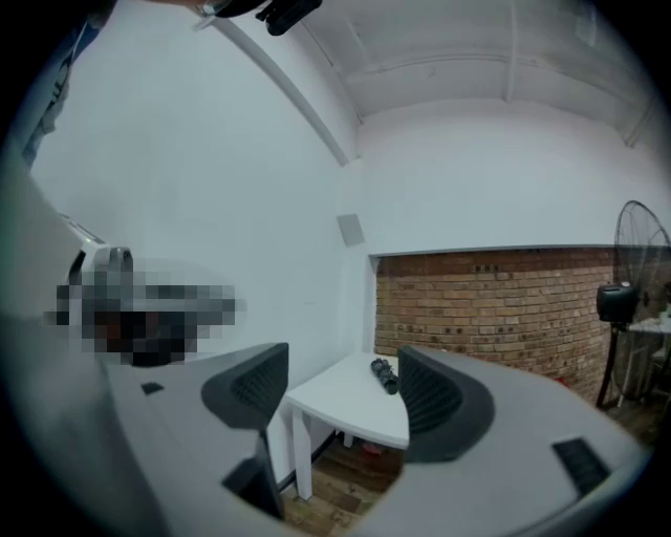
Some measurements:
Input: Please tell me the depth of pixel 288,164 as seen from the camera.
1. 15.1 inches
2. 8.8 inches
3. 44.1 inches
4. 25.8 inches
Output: 4
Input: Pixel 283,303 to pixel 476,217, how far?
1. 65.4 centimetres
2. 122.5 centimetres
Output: 2
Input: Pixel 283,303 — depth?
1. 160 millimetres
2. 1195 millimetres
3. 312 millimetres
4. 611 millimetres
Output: 4
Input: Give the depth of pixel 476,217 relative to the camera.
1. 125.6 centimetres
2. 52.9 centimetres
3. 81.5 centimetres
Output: 3
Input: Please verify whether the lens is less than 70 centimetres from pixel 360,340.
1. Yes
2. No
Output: 2
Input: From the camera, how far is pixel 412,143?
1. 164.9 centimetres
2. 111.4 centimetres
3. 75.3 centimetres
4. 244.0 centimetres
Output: 2
